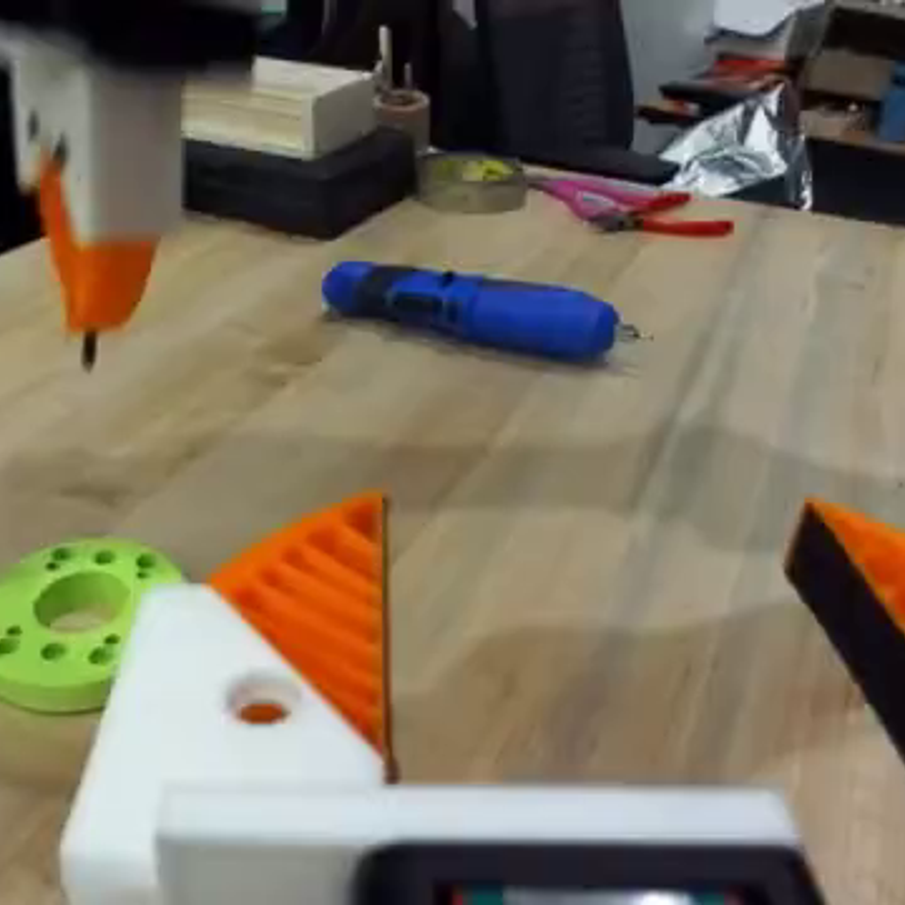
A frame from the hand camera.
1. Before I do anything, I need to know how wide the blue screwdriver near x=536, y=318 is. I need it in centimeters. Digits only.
4.3
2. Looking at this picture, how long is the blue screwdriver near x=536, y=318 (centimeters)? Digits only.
22.6
